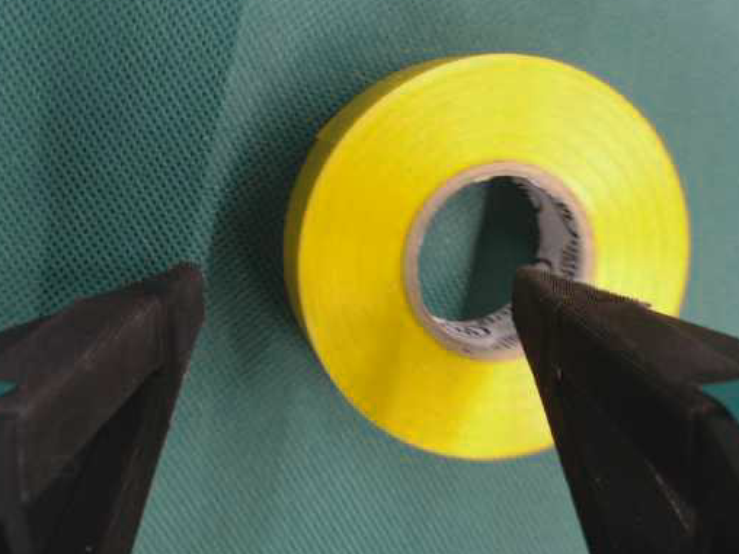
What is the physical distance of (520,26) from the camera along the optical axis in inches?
7.10

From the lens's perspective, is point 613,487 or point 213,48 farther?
point 213,48

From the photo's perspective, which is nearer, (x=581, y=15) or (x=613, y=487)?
(x=613, y=487)

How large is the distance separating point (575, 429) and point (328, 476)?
65mm

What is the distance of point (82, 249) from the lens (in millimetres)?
167

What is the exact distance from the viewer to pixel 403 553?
0.645ft

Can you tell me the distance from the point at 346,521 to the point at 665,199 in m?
0.09

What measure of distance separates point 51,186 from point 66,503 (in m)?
0.06

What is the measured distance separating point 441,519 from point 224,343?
0.200ft

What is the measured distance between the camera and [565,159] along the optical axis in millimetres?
168

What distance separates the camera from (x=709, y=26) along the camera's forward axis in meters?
0.19

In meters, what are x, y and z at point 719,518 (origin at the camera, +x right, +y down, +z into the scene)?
(0.035, 0.024, 0.093)

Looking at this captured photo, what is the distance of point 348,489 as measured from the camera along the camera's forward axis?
0.19 metres

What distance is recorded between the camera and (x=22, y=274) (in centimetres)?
16.5

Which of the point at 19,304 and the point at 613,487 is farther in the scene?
the point at 19,304

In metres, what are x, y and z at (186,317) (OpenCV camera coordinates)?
(-0.030, 0.007, 0.154)

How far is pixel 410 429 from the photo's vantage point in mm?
172
